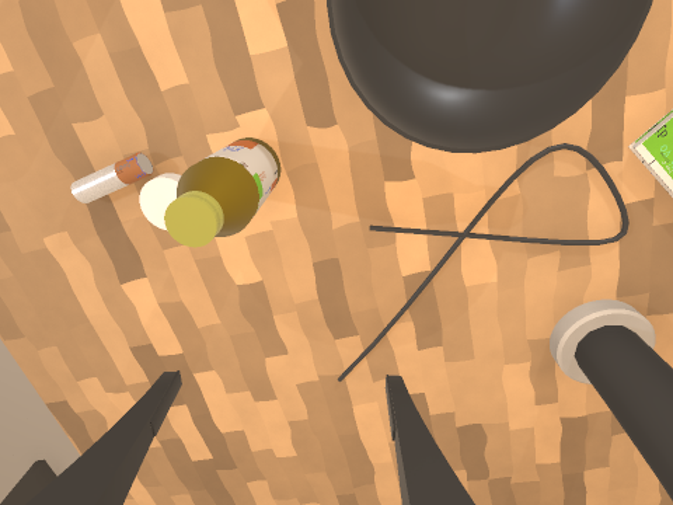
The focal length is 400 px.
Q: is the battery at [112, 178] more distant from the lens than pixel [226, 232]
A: yes
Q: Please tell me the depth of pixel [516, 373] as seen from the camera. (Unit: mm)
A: 434 millimeters
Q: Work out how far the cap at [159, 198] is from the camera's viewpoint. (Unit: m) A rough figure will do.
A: 0.36 meters
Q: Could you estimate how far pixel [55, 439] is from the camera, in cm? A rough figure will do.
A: 154 centimeters
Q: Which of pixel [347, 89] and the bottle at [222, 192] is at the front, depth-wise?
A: the bottle at [222, 192]
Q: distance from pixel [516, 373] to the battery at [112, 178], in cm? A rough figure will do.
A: 44 centimeters
